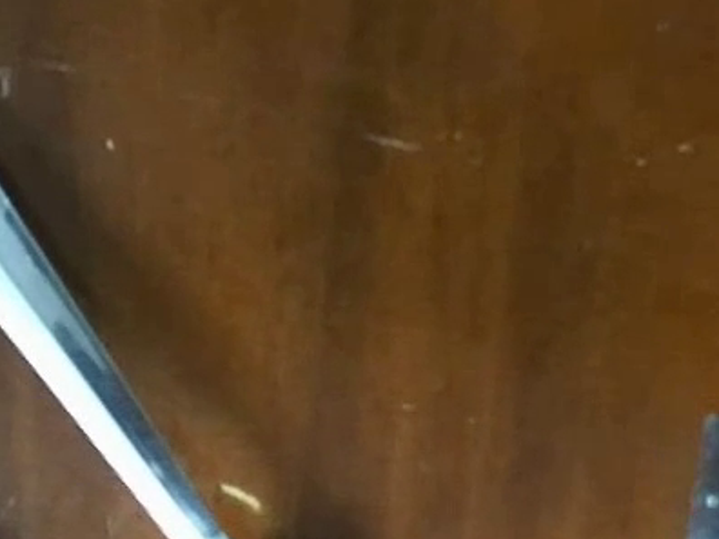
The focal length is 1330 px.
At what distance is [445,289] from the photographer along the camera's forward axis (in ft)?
0.688

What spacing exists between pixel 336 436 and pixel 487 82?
5.9 centimetres

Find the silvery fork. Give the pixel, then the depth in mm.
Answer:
(95,391), 210 mm

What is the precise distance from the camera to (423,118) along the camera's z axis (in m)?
0.205

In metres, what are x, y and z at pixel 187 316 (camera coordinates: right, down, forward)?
(-0.027, 0.007, 0.210)

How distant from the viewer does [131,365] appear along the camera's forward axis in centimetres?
21.1

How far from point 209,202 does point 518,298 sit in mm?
49

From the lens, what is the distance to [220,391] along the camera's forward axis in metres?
0.212

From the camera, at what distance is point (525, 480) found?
0.707ft

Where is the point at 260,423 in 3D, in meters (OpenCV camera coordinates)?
(-0.016, 0.025, 0.213)

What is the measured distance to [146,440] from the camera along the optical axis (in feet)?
0.697

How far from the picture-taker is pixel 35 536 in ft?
0.710

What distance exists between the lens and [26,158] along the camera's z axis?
0.672 ft

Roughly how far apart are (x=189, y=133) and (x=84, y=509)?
0.212 ft
